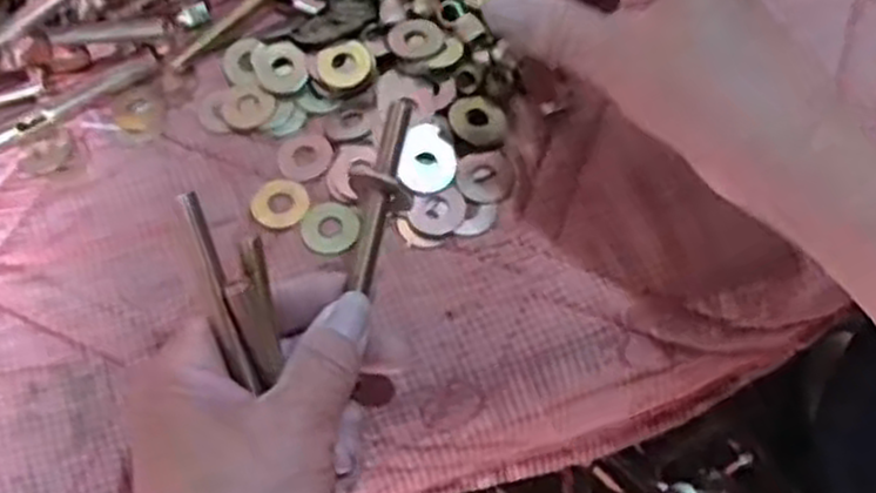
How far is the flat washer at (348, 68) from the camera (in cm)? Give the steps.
Endpoints: (315, 65), (375, 65)
True size ~ 2.7 cm
Size in pixels = 375 - 315 = 60 px
Focal length ~ 920 px
Distance = focal length * true size / size in pixels = 920 * 2.7 / 60 = 41.4 cm
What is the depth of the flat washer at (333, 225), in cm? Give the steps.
Endpoints: (299, 228), (359, 228)
True size ~ 2.5 cm
Size in pixels = 359 - 299 = 60 px
Distance = focal length * true size / size in pixels = 920 * 2.5 / 60 = 38.3 cm
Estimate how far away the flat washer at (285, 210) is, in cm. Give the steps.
Endpoints: (249, 204), (310, 204)
True size ~ 2.6 cm
Size in pixels = 310 - 249 = 61 px
Distance = focal length * true size / size in pixels = 920 * 2.6 / 61 = 39.2 cm
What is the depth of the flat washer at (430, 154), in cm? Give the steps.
Endpoints: (427, 122), (427, 194)
True size ~ 3.0 cm
Size in pixels = 194 - 122 = 72 px
Distance = focal length * true size / size in pixels = 920 * 3.0 / 72 = 38.3 cm
